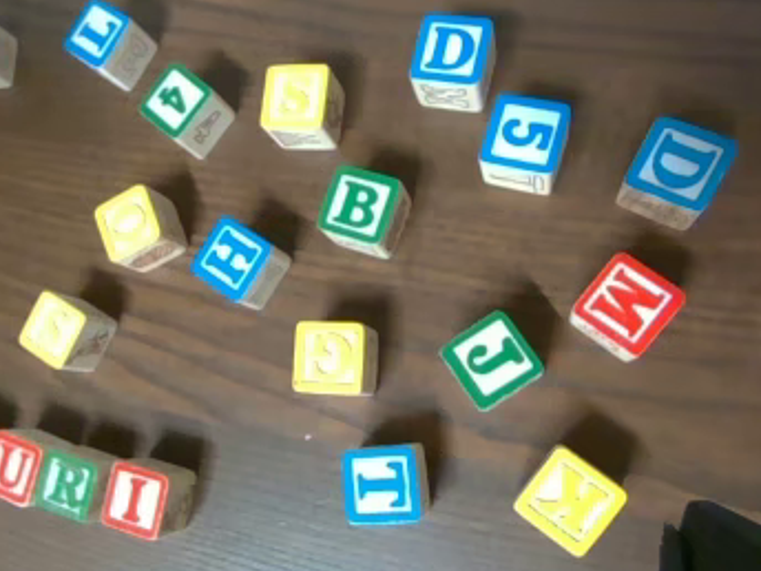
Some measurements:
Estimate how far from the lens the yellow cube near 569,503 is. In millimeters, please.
~267 mm
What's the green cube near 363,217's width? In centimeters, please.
~3.6 cm
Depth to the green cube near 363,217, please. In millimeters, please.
~308 mm
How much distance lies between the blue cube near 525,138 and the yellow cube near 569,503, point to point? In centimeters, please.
~14.4 cm
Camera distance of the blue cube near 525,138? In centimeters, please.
~29.0 cm
